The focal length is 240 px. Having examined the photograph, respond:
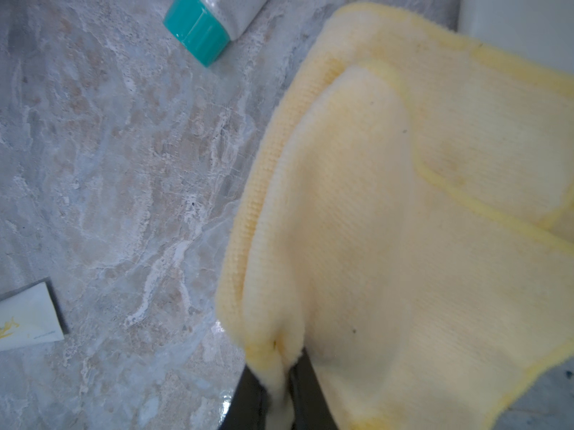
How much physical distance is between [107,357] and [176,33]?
238mm

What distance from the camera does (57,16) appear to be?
170 mm

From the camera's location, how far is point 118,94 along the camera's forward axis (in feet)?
0.545

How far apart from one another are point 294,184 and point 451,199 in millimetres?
78

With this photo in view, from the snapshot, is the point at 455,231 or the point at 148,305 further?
the point at 148,305

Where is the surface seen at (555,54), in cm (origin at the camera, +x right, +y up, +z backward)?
(12.0, 6.7, -10.8)

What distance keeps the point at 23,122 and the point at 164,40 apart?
144 mm

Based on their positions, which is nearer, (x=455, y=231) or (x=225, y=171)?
(x=455, y=231)

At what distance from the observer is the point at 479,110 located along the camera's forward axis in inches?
4.05

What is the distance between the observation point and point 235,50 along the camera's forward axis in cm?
14.3

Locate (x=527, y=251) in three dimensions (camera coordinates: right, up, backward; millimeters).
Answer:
(106, -15, -107)

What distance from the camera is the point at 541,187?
10.5 centimetres

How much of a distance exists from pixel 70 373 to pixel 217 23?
0.974ft

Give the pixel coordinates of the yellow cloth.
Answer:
[418,223]

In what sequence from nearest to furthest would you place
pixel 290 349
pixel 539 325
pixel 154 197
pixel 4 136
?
pixel 290 349 < pixel 539 325 < pixel 154 197 < pixel 4 136

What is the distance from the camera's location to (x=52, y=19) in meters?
0.171

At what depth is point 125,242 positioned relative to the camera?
0.598ft

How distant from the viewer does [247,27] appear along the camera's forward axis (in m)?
0.139
